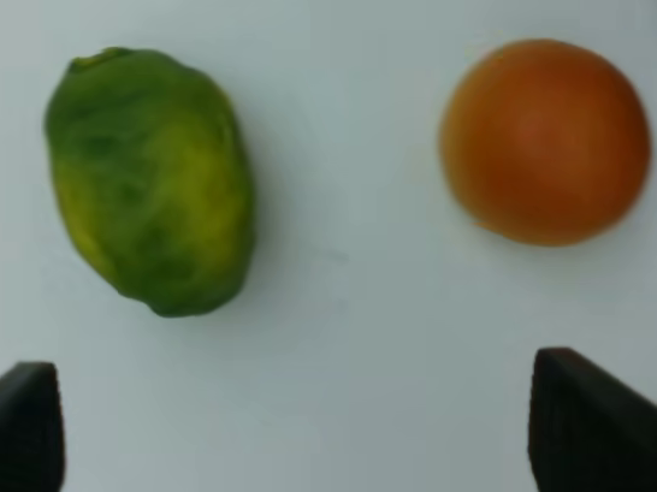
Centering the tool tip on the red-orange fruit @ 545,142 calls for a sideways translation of 82 millimetres to the right.
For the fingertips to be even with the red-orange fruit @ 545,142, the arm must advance 108 millimetres.
